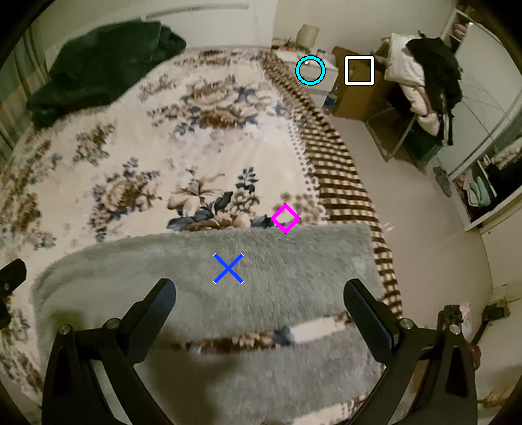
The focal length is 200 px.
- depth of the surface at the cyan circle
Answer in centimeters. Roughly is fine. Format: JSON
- {"answer_cm": 97}
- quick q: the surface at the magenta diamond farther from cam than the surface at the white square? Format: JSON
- {"answer": false}
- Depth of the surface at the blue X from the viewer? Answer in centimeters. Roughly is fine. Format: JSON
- {"answer_cm": 30}
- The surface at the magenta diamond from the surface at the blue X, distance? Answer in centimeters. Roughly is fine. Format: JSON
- {"answer_cm": 13}
